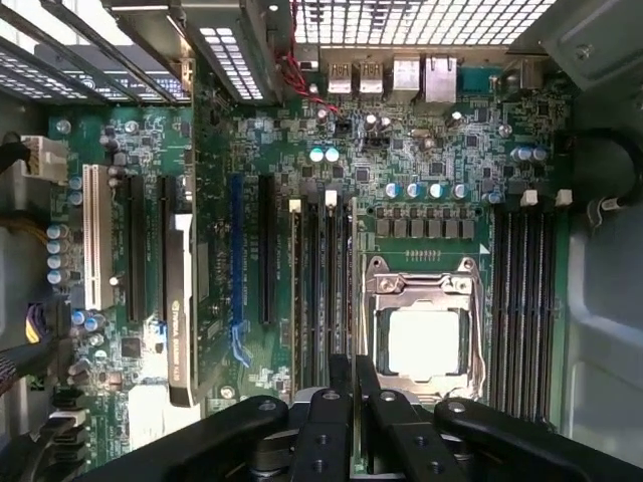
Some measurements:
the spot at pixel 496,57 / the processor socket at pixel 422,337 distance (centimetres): 16
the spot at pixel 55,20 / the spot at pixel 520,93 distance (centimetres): 23
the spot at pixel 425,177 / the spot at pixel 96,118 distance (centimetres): 20
